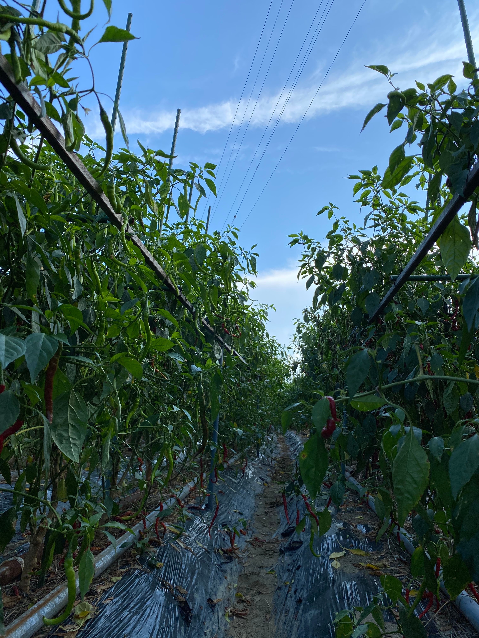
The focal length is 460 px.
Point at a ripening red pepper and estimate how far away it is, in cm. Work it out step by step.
Location: (50, 383)
Opposite edges: (48, 422), (60, 342)
Size in pixels = √((60 − 48)² + (422 − 342)²) = 81 px
Physical size ≈ 12.0 cm
Depth = focal length × physical size ÷ size in pixels = 460 × 12.0 ÷ 81 = 68.1 cm
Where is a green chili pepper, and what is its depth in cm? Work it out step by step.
Location: (70, 590)
Opposite edges: (59, 624), (71, 543)
Size in pixels = √((71 − 59)² + (624 − 543)²) = 82 px
Physical size ≈ 12.9 cm
Depth = focal length × physical size ÷ size in pixels = 460 × 12.9 ÷ 82 = 72.4 cm
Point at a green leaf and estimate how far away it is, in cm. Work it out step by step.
Location: (409, 474)
Opposite edges: (403, 524), (412, 429)
Size in pixels = √((412 − 403)² + (524 − 429)²) = 95 px
Physical size ≈ 11.2 cm
Depth = focal length × physical size ÷ size in pixels = 460 × 11.2 ÷ 95 = 54.2 cm
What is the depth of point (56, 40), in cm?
58.9
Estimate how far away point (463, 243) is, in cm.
82.4
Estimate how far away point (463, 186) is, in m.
0.792
